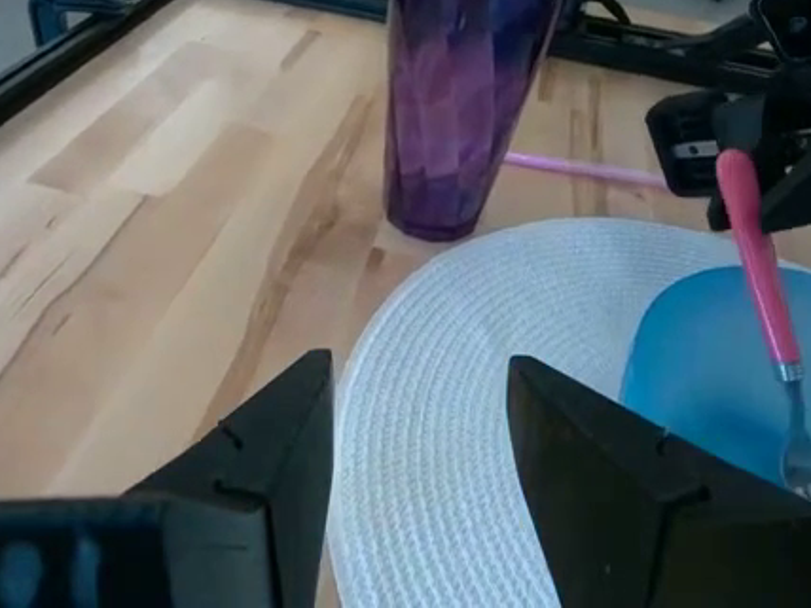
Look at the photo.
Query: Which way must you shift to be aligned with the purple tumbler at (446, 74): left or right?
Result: right
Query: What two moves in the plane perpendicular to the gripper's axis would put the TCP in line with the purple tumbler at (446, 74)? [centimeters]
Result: right by 2.4 cm / up by 4.4 cm
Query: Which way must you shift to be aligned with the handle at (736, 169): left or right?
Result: right
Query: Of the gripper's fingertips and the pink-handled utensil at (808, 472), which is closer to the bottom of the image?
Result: the pink-handled utensil at (808, 472)
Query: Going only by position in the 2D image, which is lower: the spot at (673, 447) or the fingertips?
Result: the spot at (673, 447)
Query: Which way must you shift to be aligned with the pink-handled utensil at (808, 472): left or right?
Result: right
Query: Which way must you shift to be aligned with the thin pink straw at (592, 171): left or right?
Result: right
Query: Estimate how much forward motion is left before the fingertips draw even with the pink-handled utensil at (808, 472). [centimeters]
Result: 13.3 cm
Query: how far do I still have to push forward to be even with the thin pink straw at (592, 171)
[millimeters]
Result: 348 mm
